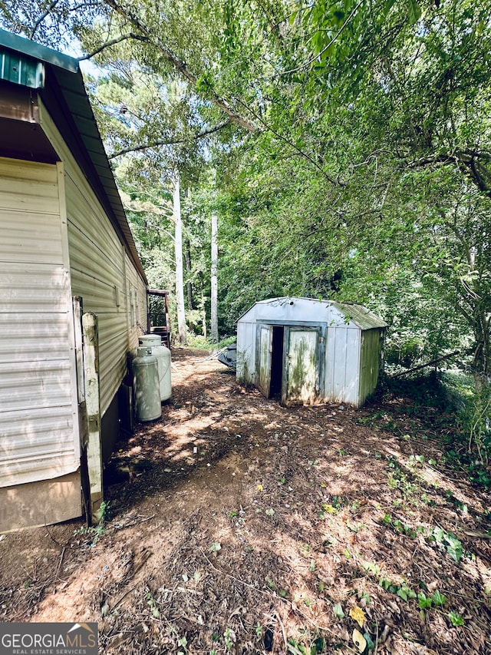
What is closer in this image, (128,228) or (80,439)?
(80,439)

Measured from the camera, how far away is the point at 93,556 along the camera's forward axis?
203 cm

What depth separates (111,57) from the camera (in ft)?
18.4

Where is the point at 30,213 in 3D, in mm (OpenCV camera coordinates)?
(-1678, -891, 2012)

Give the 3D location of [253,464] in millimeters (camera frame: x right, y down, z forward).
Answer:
(109, 1840, 3477)

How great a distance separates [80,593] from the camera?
1759 millimetres

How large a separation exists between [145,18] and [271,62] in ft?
8.03

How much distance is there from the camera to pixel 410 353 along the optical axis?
7.82m

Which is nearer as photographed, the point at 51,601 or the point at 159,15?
the point at 51,601

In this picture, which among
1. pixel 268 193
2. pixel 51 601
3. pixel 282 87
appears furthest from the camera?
pixel 268 193

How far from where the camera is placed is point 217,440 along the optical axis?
162 inches

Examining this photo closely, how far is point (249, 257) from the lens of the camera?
6.72 meters

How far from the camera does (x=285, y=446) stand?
4.02m

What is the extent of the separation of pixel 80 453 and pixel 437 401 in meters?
7.12

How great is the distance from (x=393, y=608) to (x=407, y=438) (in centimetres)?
311

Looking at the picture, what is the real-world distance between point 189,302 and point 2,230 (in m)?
17.1

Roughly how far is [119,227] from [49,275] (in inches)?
132

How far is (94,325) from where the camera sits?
2.22 m

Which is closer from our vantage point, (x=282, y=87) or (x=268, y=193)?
(x=282, y=87)

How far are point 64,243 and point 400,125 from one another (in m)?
4.25

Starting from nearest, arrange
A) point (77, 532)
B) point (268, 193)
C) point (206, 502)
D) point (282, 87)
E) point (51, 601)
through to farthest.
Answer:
point (51, 601) < point (77, 532) < point (206, 502) < point (282, 87) < point (268, 193)

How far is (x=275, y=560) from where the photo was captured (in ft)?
6.84

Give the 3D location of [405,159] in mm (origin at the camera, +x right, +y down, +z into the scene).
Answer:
(2182, -2292, 3520)
